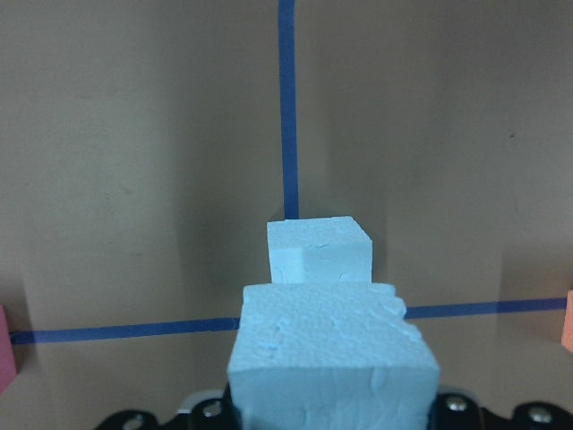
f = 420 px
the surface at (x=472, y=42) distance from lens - 263 mm
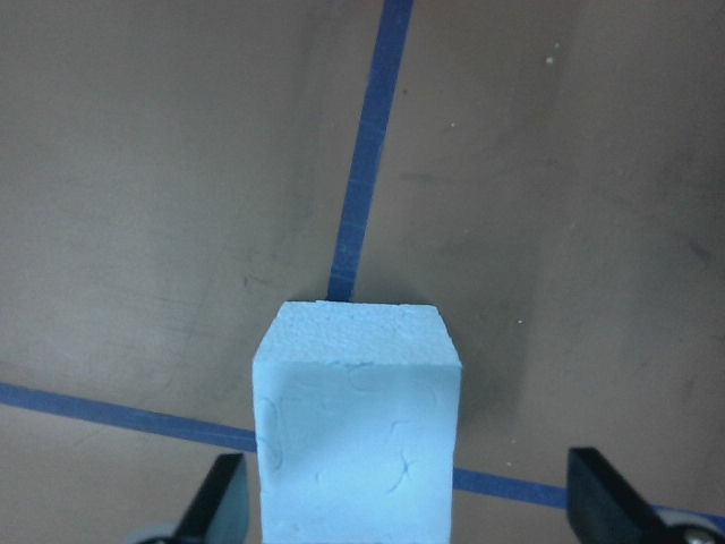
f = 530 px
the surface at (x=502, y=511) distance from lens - 226 mm
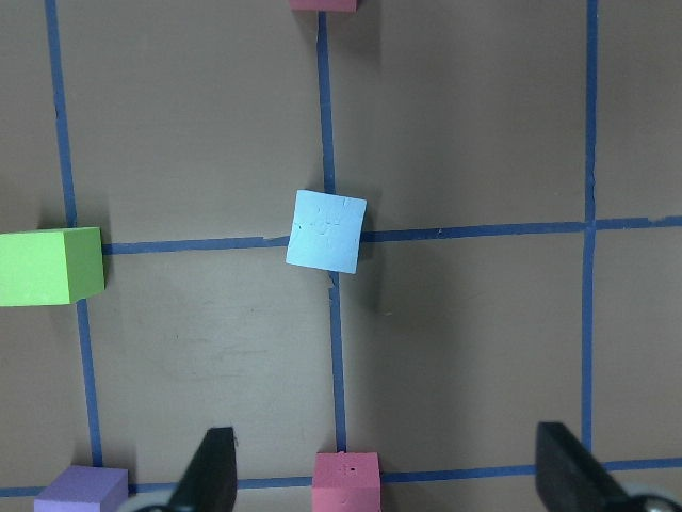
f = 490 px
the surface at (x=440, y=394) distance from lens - 478 mm
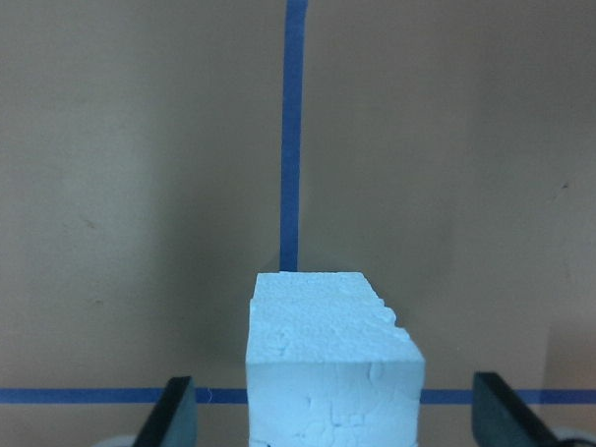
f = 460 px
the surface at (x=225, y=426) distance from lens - 284 mm
